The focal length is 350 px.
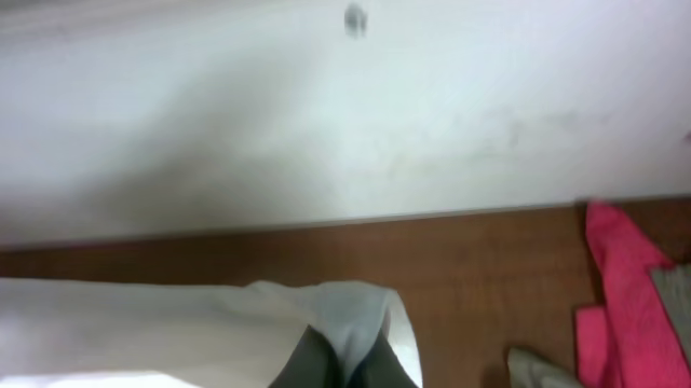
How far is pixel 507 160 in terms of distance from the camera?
0.43m

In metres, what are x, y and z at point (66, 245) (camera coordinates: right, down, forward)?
(-0.509, 0.097, 0.640)

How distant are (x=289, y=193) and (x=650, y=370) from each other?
469mm

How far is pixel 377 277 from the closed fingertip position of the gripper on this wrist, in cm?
42.4

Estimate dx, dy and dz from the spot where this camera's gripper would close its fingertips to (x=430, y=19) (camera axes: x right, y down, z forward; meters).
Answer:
(0.071, -0.175, 0.187)

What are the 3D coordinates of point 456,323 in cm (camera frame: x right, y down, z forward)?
(14.8, 17.1, 45.5)

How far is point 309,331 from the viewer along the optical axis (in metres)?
0.07

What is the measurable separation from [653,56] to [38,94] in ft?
1.91

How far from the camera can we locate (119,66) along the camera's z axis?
12.61 inches

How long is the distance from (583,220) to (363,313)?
53.6cm

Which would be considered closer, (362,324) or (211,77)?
(362,324)

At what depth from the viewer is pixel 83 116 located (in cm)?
37.3

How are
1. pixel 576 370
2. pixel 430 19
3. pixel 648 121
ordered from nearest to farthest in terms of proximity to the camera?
pixel 430 19 < pixel 648 121 < pixel 576 370

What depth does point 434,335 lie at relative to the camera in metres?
0.45

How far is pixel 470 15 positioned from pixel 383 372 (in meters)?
0.29

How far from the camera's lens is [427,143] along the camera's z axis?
409mm

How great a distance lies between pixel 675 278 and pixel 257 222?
0.56 metres

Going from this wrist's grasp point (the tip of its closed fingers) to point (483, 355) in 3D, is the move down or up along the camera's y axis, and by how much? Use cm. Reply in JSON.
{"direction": "down", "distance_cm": 16.6}

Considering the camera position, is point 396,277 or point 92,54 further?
point 396,277

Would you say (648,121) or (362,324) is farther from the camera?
(648,121)

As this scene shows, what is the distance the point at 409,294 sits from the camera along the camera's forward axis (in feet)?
1.59

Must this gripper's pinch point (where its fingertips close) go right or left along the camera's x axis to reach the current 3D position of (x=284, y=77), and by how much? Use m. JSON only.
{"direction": "left", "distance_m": 0.055}

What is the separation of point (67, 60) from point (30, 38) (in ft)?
0.09

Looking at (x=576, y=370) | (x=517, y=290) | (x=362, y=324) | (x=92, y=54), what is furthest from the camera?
(x=517, y=290)

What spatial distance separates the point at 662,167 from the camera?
441mm

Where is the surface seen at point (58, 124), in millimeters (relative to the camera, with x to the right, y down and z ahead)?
(-312, -76, 382)

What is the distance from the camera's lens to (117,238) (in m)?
0.62
